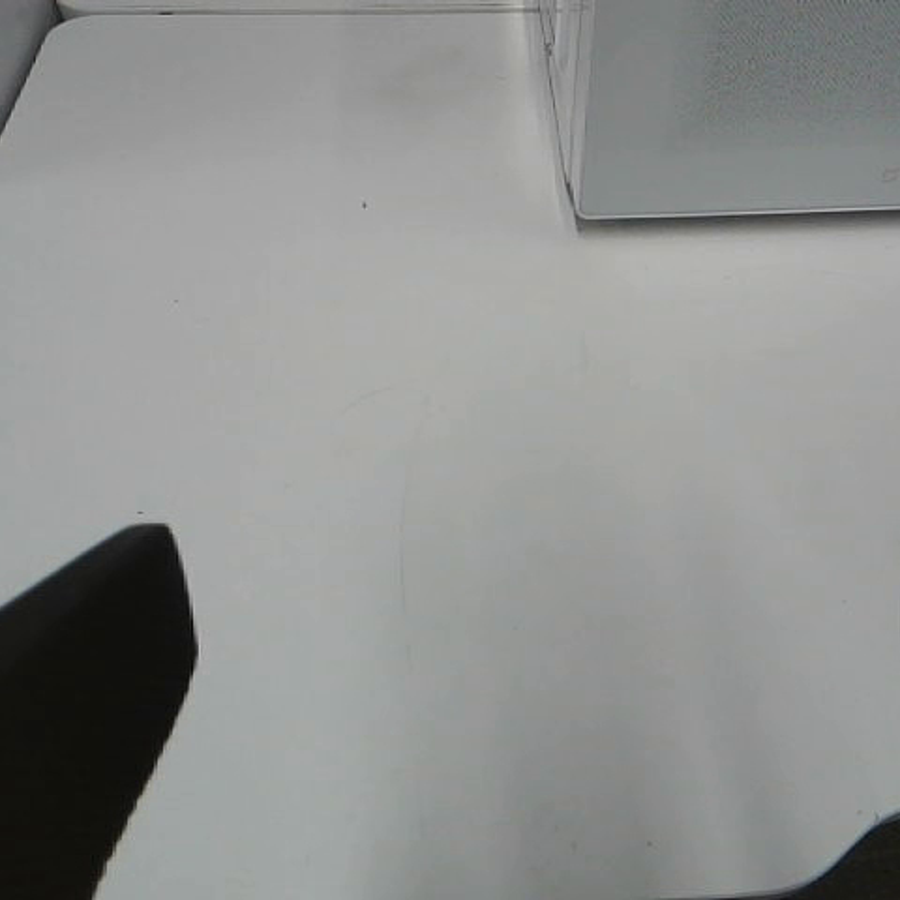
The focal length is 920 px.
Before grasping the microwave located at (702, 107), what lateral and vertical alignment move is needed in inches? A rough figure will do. Right: 3 inches and up: 2 inches
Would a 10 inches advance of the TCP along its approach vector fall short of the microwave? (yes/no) Yes
